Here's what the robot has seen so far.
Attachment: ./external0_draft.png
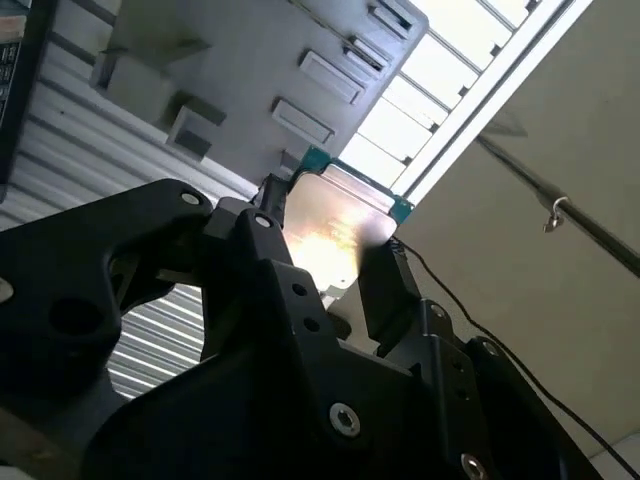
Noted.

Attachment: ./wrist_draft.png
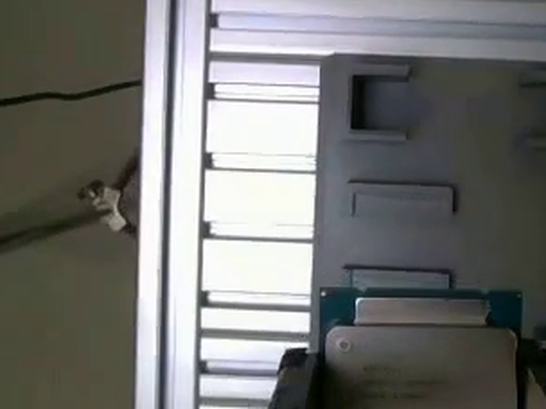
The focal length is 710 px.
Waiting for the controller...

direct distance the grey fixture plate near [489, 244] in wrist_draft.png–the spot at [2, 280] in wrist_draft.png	44.3 in
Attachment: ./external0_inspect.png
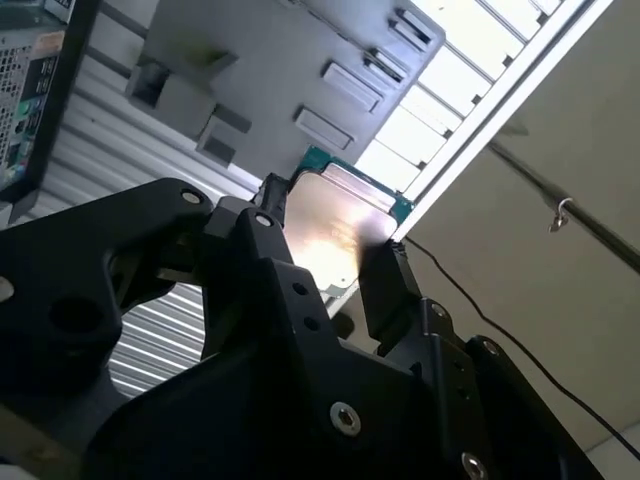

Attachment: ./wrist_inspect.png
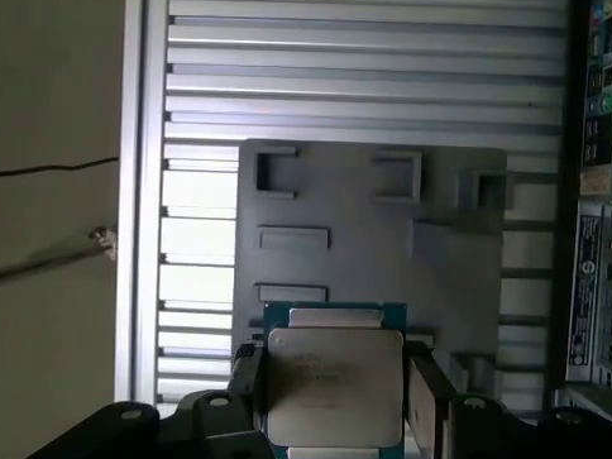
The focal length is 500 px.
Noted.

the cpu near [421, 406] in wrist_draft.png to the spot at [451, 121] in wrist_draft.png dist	9.9 in
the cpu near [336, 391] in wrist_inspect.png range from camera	6.3 in
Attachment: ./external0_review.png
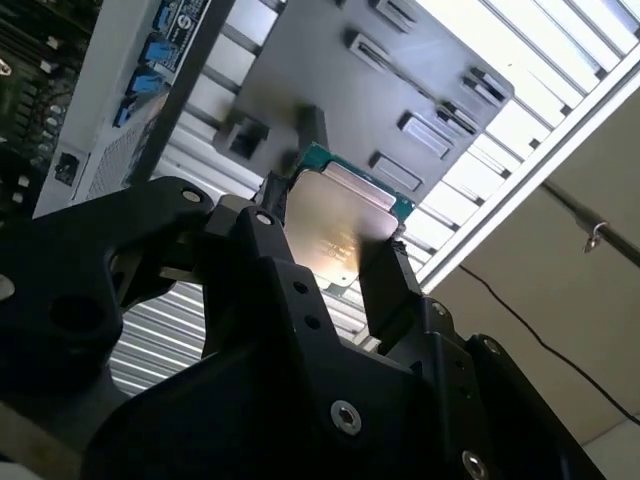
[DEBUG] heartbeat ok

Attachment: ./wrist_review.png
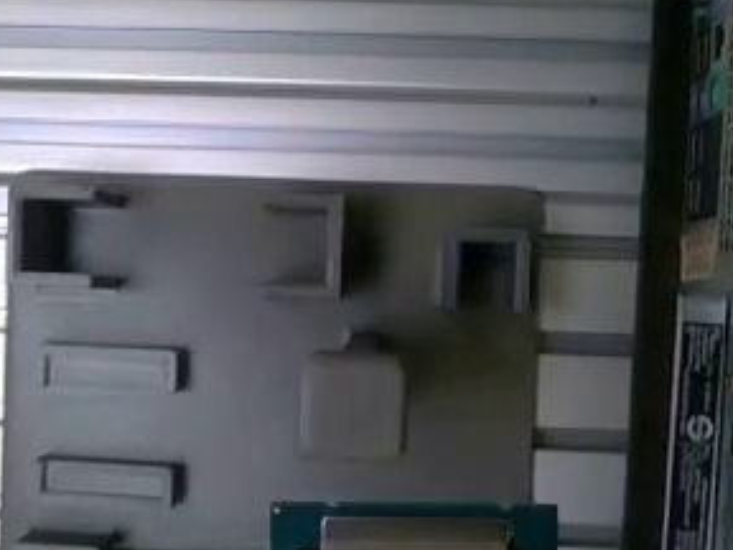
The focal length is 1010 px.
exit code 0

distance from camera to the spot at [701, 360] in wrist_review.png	15.4 in
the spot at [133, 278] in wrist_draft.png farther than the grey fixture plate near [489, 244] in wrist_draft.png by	35.9 in
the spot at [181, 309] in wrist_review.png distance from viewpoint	16.1 in
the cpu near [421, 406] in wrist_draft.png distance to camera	6.2 in
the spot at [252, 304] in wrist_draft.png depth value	16.4 in
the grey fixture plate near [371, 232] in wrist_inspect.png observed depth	16.1 in
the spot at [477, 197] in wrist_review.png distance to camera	16.1 in
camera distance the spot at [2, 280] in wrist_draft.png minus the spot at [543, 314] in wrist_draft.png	37.4 in
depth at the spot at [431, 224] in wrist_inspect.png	16.0 in
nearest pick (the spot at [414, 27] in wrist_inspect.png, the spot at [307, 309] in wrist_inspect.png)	the spot at [307, 309] in wrist_inspect.png
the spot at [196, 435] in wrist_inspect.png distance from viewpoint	4.2 in
